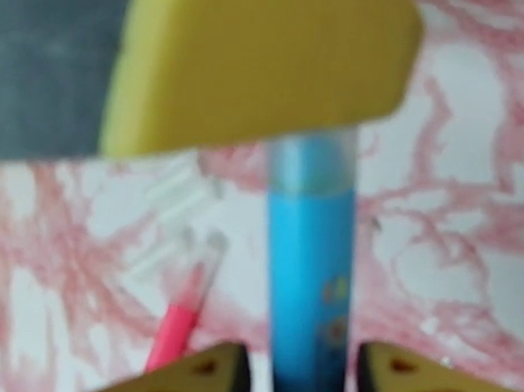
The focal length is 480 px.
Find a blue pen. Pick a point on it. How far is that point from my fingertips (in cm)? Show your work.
Where the fingertips would meet: at (318, 370), depth ≈ 9.0 cm
Blue pen: at (308, 285), depth ≈ 7.5 cm
Forward = object depth - fingertip depth = 7.5 - 9.0 = -1.5 cm
Right of the fingertips ≈ -0.2 cm
Down from the fingertips ≈ -2.5 cm
Distance = sqrt(forward^2 + right^2 + down^2) = sqrt((-1.5)^2 + (-0.2)^2 + (-2.5)^2) = 2.9 cm
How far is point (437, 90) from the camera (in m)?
0.235
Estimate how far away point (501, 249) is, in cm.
19.0
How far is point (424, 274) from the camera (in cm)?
20.0
